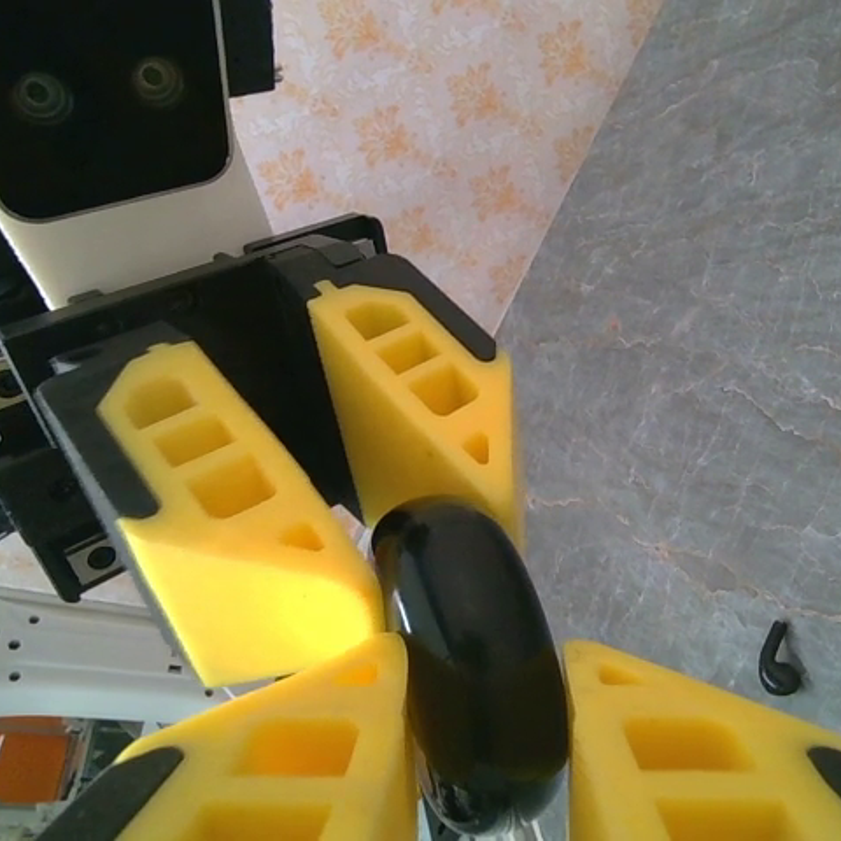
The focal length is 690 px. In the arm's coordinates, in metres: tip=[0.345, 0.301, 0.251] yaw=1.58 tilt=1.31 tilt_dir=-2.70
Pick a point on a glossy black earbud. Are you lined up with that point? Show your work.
Glossy black earbud: at (778, 675)
Spot straight below the gripper: (495, 672)
Offset right in the image ~ -0.114 m (as if seen from straight overhead; perspective puts the point's pixel right of the landing spot)
Offset up in the image ~ 0.055 m
Image right, in the arm's axes = (cos(yaw), sin(yaw)) = (cos(1.58), sin(1.58)) = (-0.009, 1.000)
Image up, in the arm's axes = (-sin(yaw), cos(yaw)) = (-1.000, -0.009)
Move = offset right * image right + offset up * image up = -0.114 * (-0.009, 1.000) + 0.055 * (-1.000, -0.009) = (-0.054, -0.114) m
Target = tip + move = (0.345, 0.301) + (-0.054, -0.114) = (0.291, 0.187) m
Distance to move = sqrt((-0.054)**2 + (-0.114)**2) = 0.126 m
Lined up (within 0.02 m)? 0.126 >= 0.02, so no
